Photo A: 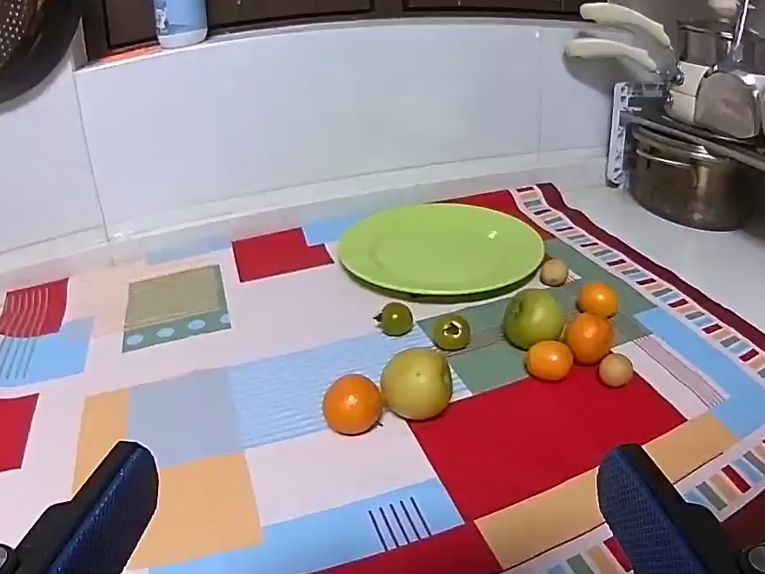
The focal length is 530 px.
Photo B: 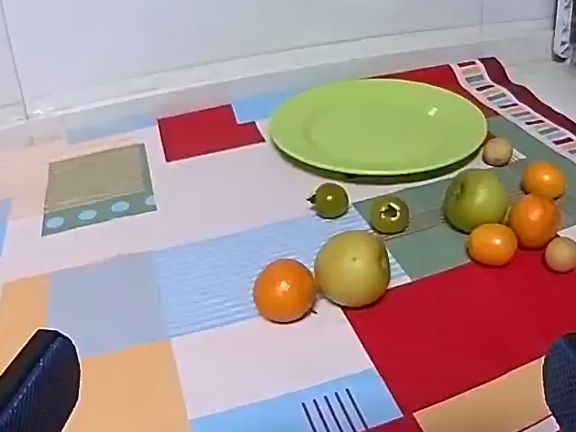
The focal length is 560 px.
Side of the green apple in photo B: right.
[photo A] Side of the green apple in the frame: right.
